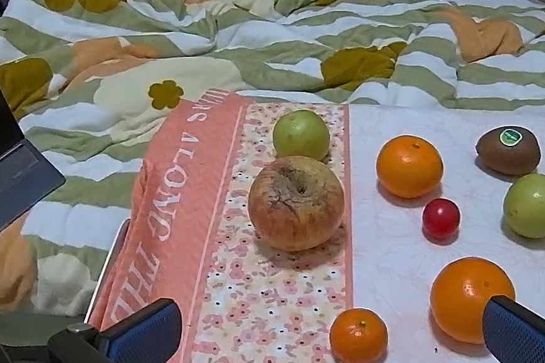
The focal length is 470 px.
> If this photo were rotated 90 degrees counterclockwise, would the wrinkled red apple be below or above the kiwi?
below
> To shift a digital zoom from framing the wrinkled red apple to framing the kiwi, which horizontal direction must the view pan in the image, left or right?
right
